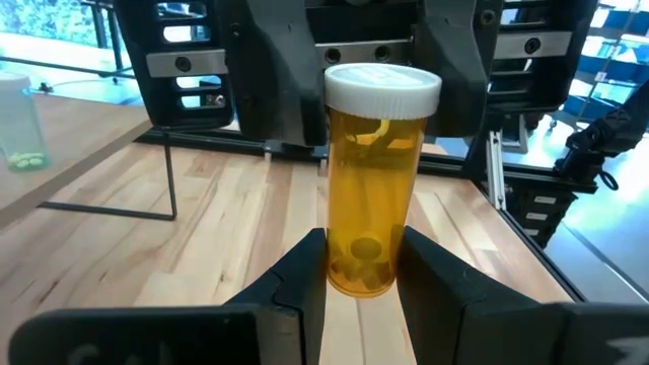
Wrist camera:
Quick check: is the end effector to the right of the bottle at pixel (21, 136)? Yes.
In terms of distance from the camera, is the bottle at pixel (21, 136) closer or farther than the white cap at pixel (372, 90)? farther
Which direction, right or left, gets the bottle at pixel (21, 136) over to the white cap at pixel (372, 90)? right
